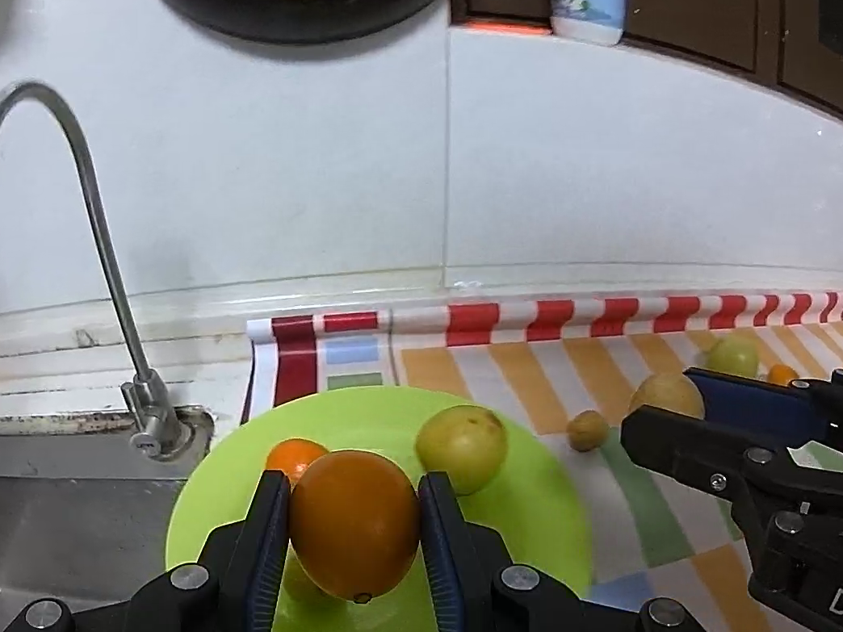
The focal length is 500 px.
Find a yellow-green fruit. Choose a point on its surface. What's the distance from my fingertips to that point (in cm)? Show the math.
Where the fingertips would meet: at (353, 488), depth ≈ 13.1 cm
Yellow-green fruit: at (460, 447), depth ≈ 24.9 cm
Ahead = object depth − fingertip depth = 24.9 − 13.1 = 11.8 cm
Right of the fingertips ≈ 5.5 cm
Down from the fingertips ≈ 1.1 cm
Straight-line distance = √(ahead² + right² + down²) = √(11.8² + 5.5² + 1.1²) = 13.1 cm
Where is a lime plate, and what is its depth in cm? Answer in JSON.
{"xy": [530, 536], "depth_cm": 23.7}
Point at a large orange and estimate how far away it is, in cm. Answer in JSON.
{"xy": [354, 523], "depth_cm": 10.4}
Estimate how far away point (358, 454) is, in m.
0.12
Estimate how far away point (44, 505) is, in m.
0.30
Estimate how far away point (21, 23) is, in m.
0.24
